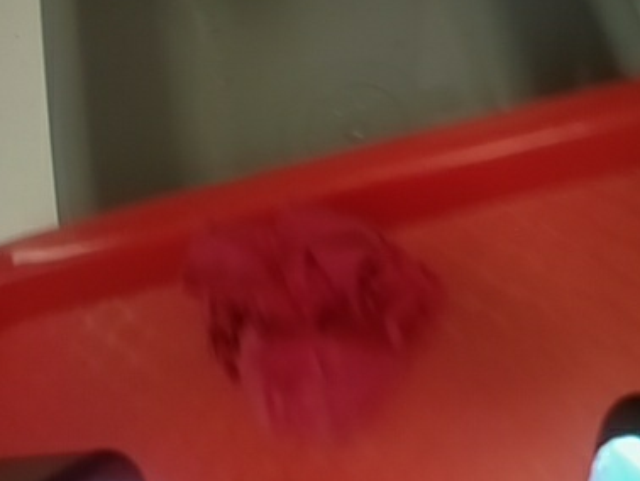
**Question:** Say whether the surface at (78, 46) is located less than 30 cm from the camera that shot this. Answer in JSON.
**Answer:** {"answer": true}

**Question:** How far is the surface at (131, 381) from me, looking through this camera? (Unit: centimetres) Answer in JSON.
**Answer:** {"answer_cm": 14.6}

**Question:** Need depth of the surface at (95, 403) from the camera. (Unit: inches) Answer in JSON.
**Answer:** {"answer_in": 5.8}

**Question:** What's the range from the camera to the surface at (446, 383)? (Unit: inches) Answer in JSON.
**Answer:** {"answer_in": 5.2}

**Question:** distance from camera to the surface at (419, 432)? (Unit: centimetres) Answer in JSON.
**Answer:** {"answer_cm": 13.0}

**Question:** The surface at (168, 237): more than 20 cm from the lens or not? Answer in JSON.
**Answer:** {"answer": false}

